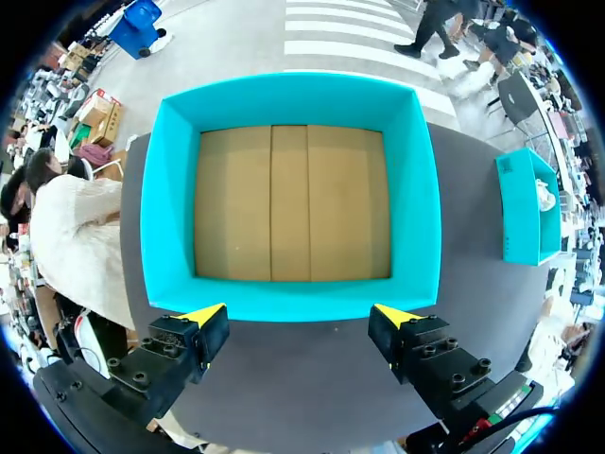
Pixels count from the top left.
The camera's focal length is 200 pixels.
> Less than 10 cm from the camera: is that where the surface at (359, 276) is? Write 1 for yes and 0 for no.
0
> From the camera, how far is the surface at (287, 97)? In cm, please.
24.9 cm
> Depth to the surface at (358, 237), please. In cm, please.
33.2 cm
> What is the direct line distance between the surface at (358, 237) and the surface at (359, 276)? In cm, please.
6.8 cm
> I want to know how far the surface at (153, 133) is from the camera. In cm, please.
19.7 cm
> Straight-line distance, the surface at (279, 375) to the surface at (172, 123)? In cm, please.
50.9 cm
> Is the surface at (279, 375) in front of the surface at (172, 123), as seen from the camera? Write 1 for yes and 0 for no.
0
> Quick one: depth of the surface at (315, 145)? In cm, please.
33.0 cm
